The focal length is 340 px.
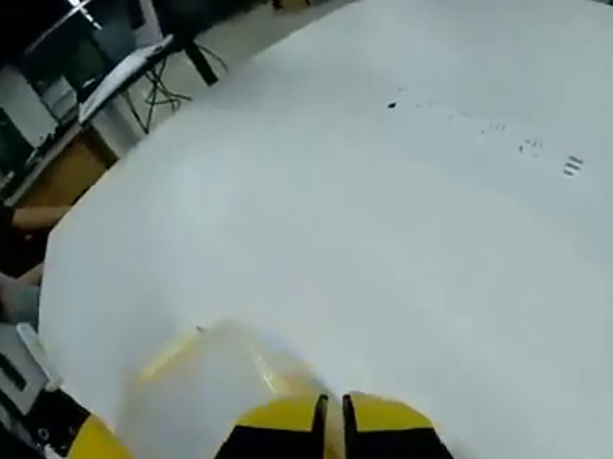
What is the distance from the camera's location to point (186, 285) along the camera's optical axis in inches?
12.63

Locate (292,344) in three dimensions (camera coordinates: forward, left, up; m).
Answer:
(0.237, 0.010, -0.082)

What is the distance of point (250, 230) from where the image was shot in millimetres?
334

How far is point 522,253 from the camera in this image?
20.6 cm

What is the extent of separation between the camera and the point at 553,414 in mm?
135

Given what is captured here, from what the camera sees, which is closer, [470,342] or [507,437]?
[507,437]

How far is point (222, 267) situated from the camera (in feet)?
1.039

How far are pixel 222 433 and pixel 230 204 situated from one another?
24.1 centimetres

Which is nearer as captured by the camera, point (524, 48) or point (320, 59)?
point (524, 48)

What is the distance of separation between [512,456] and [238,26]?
5433 millimetres

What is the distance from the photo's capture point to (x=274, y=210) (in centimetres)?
33.7

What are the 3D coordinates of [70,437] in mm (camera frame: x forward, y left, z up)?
(99, 100, -84)

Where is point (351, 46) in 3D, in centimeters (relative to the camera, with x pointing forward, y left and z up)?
(56.2, -7.7, 33.5)

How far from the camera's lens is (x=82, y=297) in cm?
39.8

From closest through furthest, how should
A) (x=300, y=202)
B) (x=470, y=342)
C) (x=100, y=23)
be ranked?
(x=470, y=342)
(x=300, y=202)
(x=100, y=23)

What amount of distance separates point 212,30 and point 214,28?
0.045 m

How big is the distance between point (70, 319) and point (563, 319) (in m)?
0.531

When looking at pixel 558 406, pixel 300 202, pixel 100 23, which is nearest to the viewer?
pixel 558 406

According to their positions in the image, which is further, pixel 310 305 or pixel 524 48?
pixel 524 48

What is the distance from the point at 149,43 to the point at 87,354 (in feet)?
2.337

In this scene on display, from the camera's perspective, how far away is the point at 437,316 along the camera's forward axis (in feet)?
0.676

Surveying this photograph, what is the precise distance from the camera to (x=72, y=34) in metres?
3.639

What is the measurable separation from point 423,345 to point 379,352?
0.094 ft
